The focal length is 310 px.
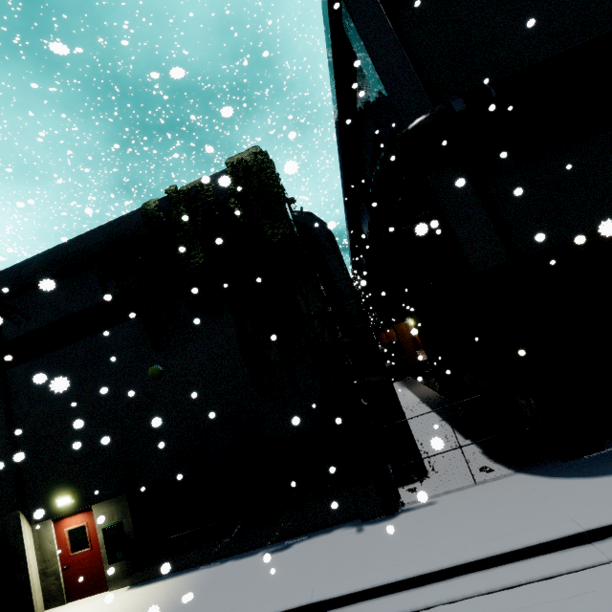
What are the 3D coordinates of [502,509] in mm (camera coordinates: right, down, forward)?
(4142, 4283, 6449)

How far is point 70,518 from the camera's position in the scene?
9.46 meters

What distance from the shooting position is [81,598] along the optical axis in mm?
9070

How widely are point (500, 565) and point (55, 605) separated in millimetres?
12321

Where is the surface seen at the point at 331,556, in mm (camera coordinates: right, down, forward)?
(574, 5666, 6934)

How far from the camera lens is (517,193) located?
675 centimetres

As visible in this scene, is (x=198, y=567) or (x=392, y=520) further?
(x=198, y=567)

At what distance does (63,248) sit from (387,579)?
13.0m

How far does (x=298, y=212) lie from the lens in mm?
10656

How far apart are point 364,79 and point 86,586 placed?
19852 millimetres

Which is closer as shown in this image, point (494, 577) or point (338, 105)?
point (494, 577)

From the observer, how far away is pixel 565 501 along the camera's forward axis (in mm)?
6027

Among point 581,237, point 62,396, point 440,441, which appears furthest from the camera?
point 62,396

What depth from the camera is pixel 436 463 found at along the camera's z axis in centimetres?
958

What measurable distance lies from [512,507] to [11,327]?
15.6 m

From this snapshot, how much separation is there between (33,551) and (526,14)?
73.5 ft

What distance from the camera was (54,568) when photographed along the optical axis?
9297 millimetres

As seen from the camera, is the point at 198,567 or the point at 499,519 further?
the point at 198,567

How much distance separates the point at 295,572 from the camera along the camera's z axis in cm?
680

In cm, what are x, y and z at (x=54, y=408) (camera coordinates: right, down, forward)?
(-820, 336, 1000)

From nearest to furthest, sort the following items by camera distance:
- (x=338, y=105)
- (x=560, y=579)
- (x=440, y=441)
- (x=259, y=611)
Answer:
(x=440, y=441) → (x=560, y=579) → (x=259, y=611) → (x=338, y=105)

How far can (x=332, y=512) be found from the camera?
8164mm

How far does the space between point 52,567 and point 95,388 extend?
17.7 ft
